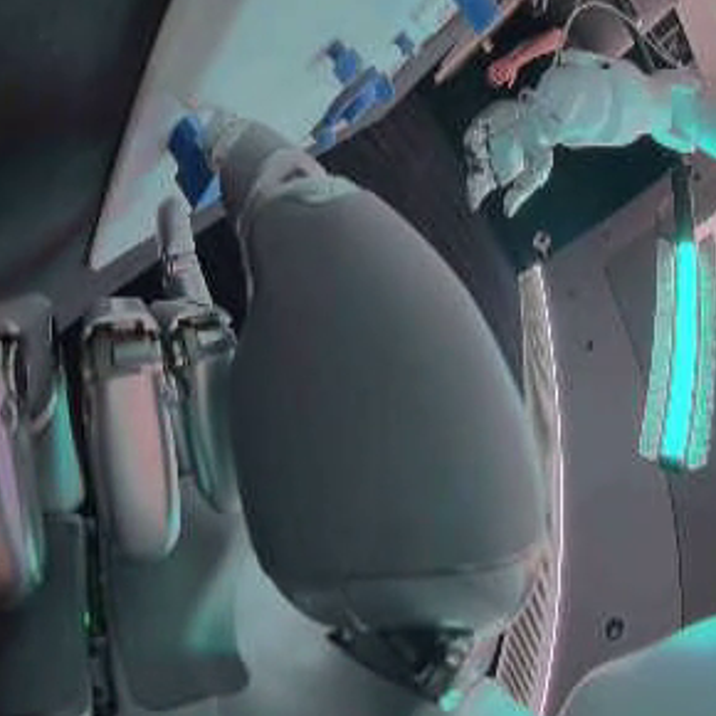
Operator: Give an estimate of the distance between pixel <20, 211> and pixel <102, 191>.
a: 0.08 metres b: 0.02 metres c: 0.04 metres d: 0.14 metres
Robot: c
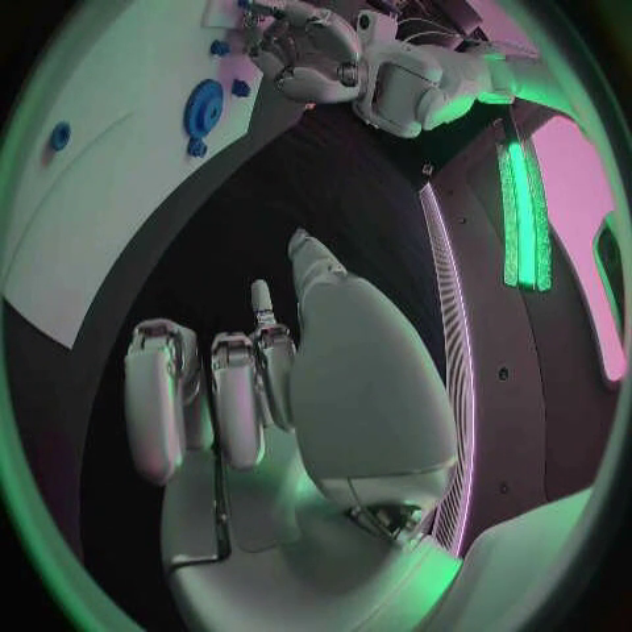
Operator: Give an estimate of the distance between pixel <232, 131> and pixel <210, 154>.
a: 0.10 metres b: 0.06 metres
Robot: b
